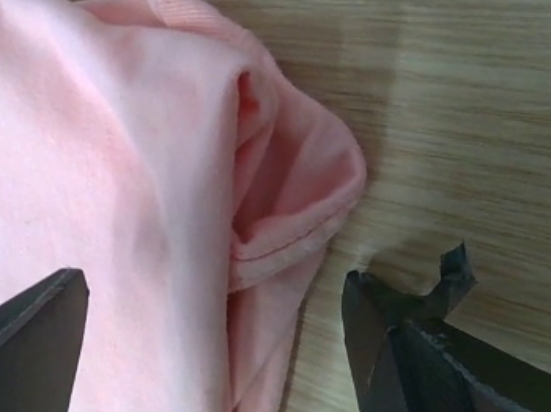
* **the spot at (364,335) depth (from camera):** 5.4 inches
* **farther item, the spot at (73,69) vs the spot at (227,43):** the spot at (73,69)
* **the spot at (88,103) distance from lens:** 6.2 inches
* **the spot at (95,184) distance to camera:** 6.5 inches
